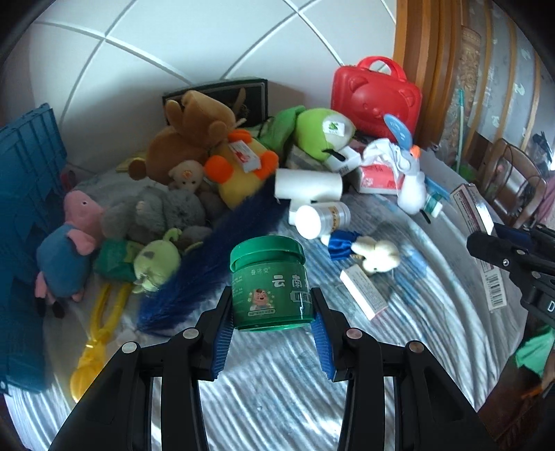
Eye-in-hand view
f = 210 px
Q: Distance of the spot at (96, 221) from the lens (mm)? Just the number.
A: 267
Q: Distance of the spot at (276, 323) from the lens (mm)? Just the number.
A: 99
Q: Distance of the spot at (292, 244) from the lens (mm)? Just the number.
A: 111
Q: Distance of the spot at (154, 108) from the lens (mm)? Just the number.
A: 483
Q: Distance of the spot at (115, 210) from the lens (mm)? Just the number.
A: 240
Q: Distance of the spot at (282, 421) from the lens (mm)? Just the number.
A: 155
